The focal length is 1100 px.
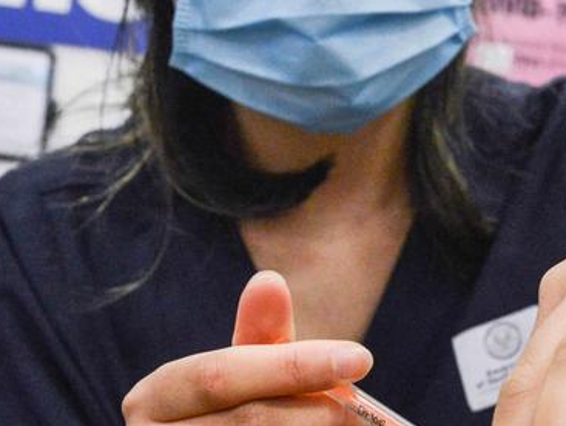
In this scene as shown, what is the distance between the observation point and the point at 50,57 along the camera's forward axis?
2601mm

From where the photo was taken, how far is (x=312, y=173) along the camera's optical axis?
1.06 m

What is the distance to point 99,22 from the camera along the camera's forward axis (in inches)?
103

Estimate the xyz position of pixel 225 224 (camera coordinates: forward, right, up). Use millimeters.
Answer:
(1036, -54, -11)

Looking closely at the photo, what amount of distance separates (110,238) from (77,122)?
1529 millimetres

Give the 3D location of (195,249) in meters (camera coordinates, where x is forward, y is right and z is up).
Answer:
(1.03, -0.08, -0.03)

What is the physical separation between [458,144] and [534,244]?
0.46 feet

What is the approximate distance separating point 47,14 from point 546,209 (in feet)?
6.00

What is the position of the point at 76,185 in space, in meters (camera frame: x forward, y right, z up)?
(1.07, -0.20, 0.03)

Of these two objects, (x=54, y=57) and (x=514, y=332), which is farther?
(x=54, y=57)

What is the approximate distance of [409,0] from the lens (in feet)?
3.36

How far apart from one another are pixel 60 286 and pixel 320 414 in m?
0.43

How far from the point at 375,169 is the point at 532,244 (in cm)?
18

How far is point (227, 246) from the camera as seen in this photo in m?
1.02

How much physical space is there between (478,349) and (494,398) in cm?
5

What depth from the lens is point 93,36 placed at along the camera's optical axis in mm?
2623

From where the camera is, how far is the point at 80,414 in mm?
973

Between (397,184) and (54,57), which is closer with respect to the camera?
(397,184)

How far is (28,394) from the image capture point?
3.16ft

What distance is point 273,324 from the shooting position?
632mm

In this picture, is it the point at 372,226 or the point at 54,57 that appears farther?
the point at 54,57
